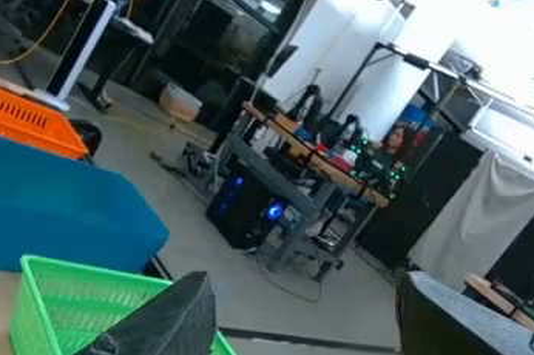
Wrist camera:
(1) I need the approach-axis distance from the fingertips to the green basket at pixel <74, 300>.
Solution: Something like 23.2 cm.
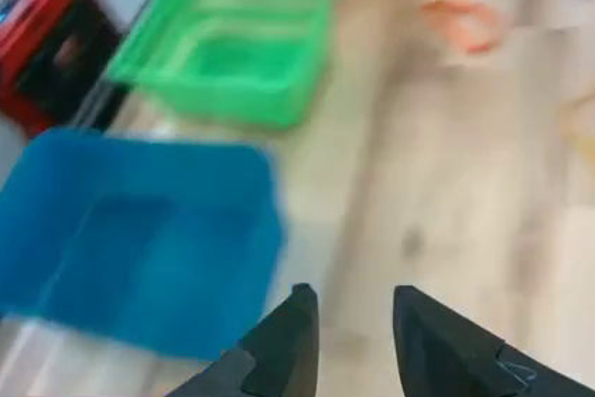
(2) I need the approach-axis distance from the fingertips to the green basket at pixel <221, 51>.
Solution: Something like 34.1 cm.
